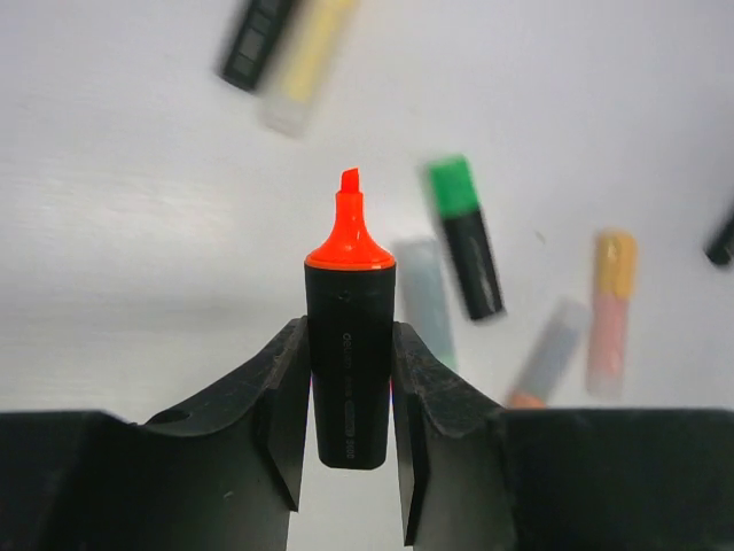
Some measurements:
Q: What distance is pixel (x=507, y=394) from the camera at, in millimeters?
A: 305
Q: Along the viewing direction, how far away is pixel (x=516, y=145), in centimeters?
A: 30.1
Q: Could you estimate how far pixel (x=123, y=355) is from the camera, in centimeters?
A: 23.9
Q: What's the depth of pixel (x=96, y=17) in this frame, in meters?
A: 0.229
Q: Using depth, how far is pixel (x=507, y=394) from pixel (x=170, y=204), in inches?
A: 9.6
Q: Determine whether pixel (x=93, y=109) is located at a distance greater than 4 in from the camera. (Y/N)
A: Y.
